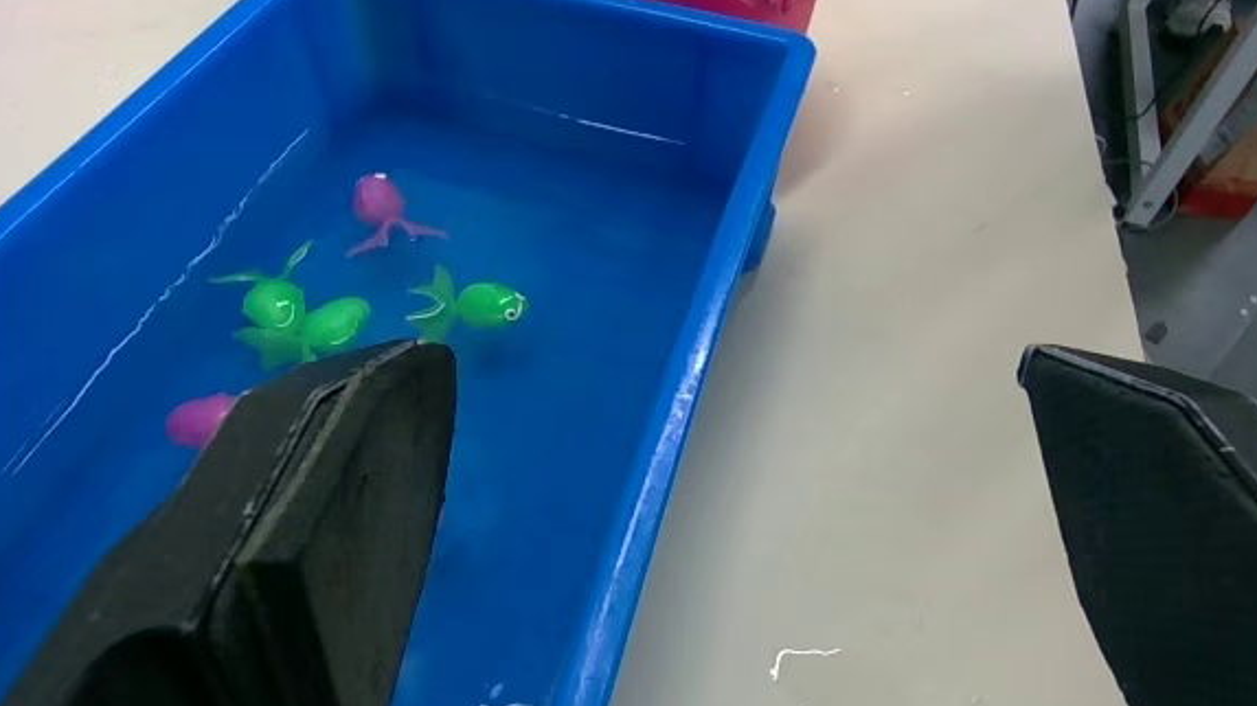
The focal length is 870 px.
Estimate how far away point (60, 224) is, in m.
0.224
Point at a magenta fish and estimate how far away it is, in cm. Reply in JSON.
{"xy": [196, 419], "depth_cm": 23.7}
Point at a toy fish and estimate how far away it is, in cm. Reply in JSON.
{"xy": [483, 305], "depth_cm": 27.5}
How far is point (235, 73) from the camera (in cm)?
27.4
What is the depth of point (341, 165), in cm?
32.6
